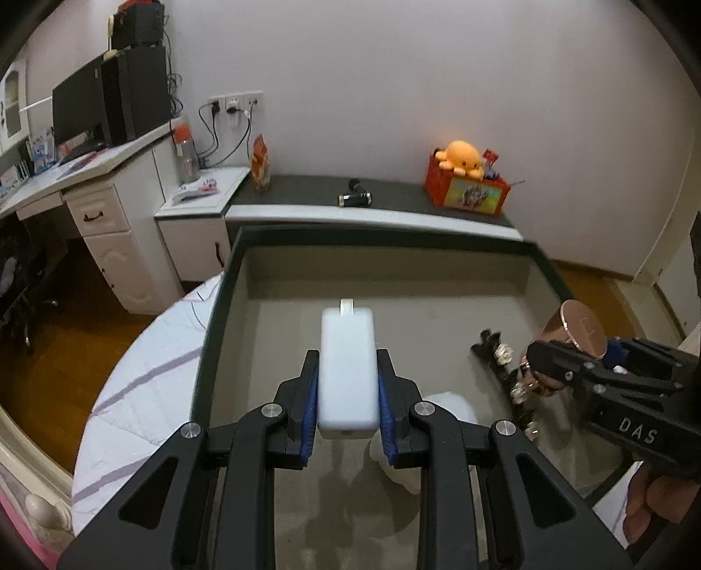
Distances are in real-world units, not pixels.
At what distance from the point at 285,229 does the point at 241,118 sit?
105.3cm

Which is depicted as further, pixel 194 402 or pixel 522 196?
pixel 522 196

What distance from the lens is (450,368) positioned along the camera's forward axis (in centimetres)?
18.7

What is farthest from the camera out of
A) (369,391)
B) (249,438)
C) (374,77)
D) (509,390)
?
(374,77)

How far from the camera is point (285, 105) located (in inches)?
35.36

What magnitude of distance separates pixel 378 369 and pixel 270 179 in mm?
1150

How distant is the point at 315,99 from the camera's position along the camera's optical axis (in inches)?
34.95

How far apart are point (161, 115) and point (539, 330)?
1298 millimetres

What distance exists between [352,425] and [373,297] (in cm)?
15.4

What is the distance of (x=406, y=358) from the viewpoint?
19.2cm

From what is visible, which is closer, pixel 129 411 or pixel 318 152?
pixel 129 411

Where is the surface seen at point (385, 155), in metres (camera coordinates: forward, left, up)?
(1.073, -0.184, 0.581)

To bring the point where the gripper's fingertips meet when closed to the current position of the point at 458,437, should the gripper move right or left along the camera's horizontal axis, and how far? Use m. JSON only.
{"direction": "right", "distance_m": 0.032}

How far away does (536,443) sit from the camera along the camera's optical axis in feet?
0.459

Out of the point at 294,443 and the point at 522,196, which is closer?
the point at 294,443

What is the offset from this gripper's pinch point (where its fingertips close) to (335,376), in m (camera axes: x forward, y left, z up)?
(-0.037, 0.003, 0.003)

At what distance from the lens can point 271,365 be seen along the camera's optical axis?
0.179 meters

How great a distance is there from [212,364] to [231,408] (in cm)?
3.3

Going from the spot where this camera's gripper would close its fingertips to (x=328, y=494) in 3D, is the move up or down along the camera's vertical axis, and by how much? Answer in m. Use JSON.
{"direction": "down", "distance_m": 0.084}

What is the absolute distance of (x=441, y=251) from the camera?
22.3 centimetres

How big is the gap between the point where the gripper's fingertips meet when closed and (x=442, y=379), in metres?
0.093

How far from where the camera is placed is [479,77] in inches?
30.40

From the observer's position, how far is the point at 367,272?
8.97 inches

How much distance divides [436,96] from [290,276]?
1.105 m

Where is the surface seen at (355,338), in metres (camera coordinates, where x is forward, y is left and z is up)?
(0.105, -0.004, -0.020)

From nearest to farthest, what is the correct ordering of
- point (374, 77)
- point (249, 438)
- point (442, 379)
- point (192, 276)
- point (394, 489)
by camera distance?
point (249, 438), point (394, 489), point (442, 379), point (374, 77), point (192, 276)

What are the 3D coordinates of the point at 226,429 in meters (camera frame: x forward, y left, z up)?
(0.071, 0.037, -0.044)
